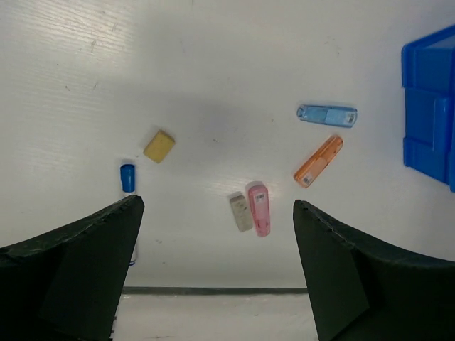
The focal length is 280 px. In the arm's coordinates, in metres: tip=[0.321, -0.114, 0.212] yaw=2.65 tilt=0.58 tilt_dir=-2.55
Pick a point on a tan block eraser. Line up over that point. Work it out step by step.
Tan block eraser: at (160, 145)
Going straight down, the gripper lands at: (173, 128)
Error right in the image: about -0.017 m
Error up in the image: about -0.018 m
Image right, in the arm's axes = (cos(yaw), sin(yaw)) = (cos(2.65), sin(2.65)) = (-0.882, 0.472)
Image up, in the arm's axes = (-sin(yaw), cos(yaw)) = (-0.472, -0.882)
Move = error right * image right + error up * image up = -0.017 * (-0.882, 0.472) + (-0.018) * (-0.472, -0.882) = (0.023, 0.008) m
New position = tip + move = (0.321, -0.114) + (0.023, 0.008) = (0.344, -0.106) m
Distance to move = sqrt(0.023^2 + 0.008^2) = 0.024 m
Lined up before the move (within 0.02 m)? 0.024 >= 0.02, so no
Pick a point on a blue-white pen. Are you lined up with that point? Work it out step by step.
Blue-white pen: at (126, 170)
Going straight down, the gripper lands at: (173, 128)
Error right in the image: about -0.056 m
Error up in the image: about -0.044 m
Image right, in the arm's axes = (cos(yaw), sin(yaw)) = (cos(2.65), sin(2.65)) = (-0.882, 0.472)
Image up, in the arm's axes = (-sin(yaw), cos(yaw)) = (-0.472, -0.882)
Move = error right * image right + error up * image up = -0.056 * (-0.882, 0.472) + (-0.044) * (-0.472, -0.882) = (0.070, 0.012) m
New position = tip + move = (0.321, -0.114) + (0.070, 0.012) = (0.391, -0.102) m
Distance to move = sqrt(0.070^2 + 0.012^2) = 0.071 m
Lined up (within 0.02 m)? 0.071 >= 0.02, so no
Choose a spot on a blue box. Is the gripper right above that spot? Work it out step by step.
Blue box: at (429, 57)
Going straight down, the gripper lands at: (173, 128)
Error right in the image: about 0.301 m
Error up in the image: about 0.080 m
Image right, in the arm's axes = (cos(yaw), sin(yaw)) = (cos(2.65), sin(2.65)) = (-0.882, 0.472)
Image up, in the arm's axes = (-sin(yaw), cos(yaw)) = (-0.472, -0.882)
Move = error right * image right + error up * image up = 0.301 * (-0.882, 0.472) + 0.080 * (-0.472, -0.882) = (-0.303, 0.072) m
New position = tip + move = (0.321, -0.114) + (-0.303, 0.072) = (0.018, -0.042) m
Distance to move = sqrt((-0.303)^2 + 0.072^2) = 0.311 m
Lined up (within 0.02 m)? 0.311 >= 0.02, so no
